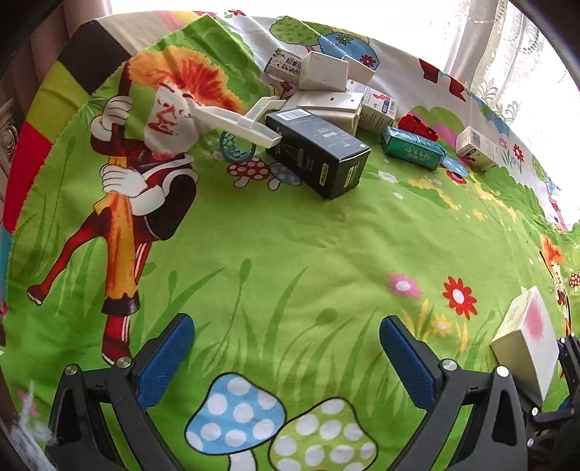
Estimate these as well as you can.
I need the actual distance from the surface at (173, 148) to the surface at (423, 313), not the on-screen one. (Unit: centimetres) 22.4 centimetres
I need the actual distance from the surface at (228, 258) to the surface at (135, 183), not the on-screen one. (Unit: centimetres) 9.0 centimetres
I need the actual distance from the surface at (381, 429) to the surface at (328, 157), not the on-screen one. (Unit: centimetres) 17.4 centimetres
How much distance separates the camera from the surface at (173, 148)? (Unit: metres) 0.153 metres
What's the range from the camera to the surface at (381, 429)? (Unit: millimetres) 85 millimetres
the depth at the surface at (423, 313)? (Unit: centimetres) 12.3 centimetres
